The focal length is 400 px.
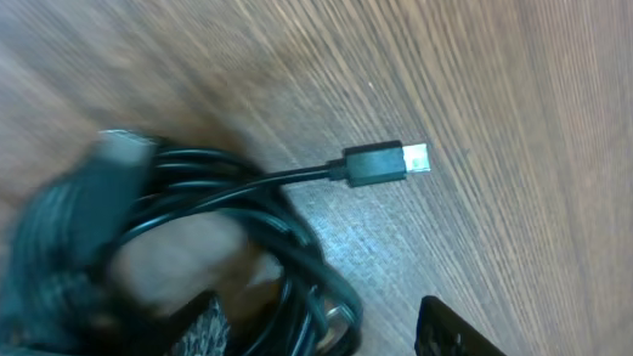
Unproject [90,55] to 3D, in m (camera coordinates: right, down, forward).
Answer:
(-0.054, -0.029, 0.094)

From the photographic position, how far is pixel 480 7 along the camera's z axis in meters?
0.133

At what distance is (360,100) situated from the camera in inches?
5.08

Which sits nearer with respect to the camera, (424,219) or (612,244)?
(424,219)

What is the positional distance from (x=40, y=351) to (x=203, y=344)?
0.217ft

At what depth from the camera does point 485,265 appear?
19.9 cm

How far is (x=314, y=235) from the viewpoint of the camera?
14.3 cm

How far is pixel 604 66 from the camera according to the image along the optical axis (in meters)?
0.173

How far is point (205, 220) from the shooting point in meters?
0.122

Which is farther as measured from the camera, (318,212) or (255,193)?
(318,212)

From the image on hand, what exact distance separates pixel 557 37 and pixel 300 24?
4.34 inches

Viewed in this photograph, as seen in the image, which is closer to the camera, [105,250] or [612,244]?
[105,250]

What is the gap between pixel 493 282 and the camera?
208 mm

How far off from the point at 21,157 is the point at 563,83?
0.641 feet

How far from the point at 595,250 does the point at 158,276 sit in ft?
0.841

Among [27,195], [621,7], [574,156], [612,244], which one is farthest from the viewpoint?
[612,244]

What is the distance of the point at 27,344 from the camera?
4.40 inches

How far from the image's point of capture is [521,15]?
142 millimetres

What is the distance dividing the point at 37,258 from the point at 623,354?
44.9 cm

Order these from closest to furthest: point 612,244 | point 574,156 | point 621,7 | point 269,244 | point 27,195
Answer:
point 27,195 < point 269,244 < point 621,7 < point 574,156 < point 612,244

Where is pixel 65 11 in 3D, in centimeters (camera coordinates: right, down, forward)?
(-5.7, -3.7, 8.8)

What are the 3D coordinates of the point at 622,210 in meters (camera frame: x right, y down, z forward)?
(0.189, 0.020, 0.236)

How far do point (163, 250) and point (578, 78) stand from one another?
0.182 meters
